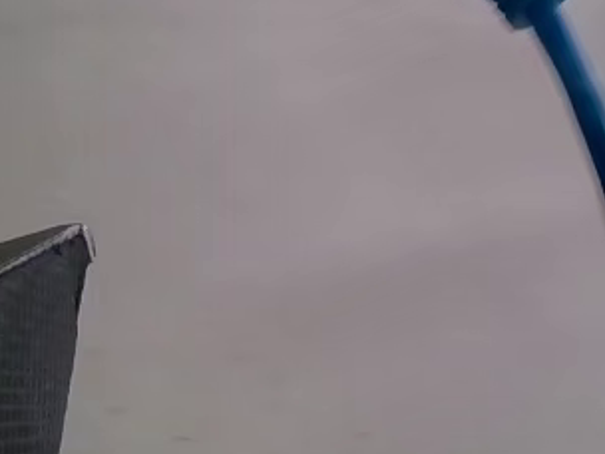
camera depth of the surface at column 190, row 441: 20 cm.
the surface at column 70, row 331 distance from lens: 10 cm.
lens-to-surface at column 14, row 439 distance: 8 cm.
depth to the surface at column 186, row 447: 20 cm.
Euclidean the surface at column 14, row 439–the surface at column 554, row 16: 9 cm.
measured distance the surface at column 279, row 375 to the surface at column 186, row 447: 3 cm.
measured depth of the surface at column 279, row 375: 21 cm.
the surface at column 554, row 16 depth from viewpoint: 11 cm.
